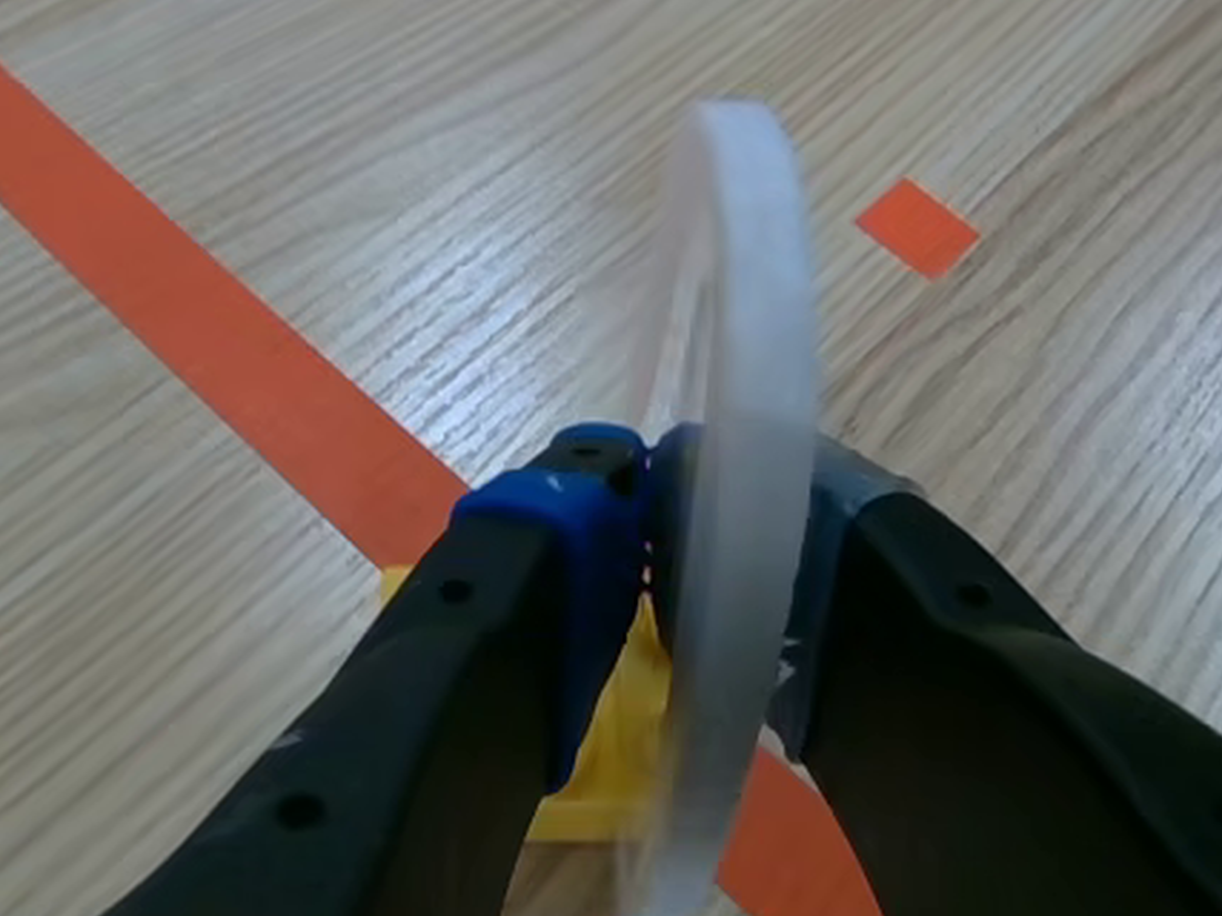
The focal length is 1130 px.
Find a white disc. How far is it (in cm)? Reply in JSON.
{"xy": [736, 347], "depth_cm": 10.6}
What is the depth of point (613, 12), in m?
0.253
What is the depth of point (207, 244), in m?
0.205
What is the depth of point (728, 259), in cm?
10.9
